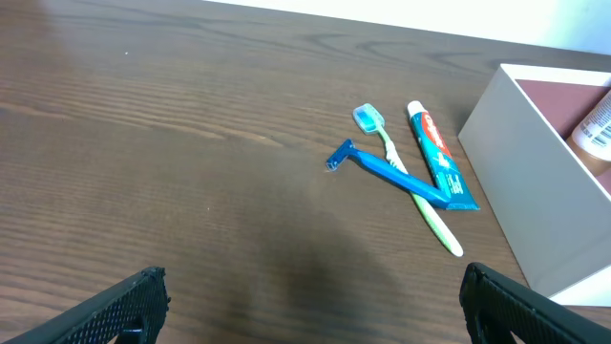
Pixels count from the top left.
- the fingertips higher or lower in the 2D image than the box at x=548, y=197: lower
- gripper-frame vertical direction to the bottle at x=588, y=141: down
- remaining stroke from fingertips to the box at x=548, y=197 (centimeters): 12.0
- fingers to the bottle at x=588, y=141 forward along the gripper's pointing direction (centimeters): 22.1
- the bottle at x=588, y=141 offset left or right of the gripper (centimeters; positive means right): +28.2
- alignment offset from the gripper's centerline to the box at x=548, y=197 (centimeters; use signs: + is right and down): [+17.3, +4.1]
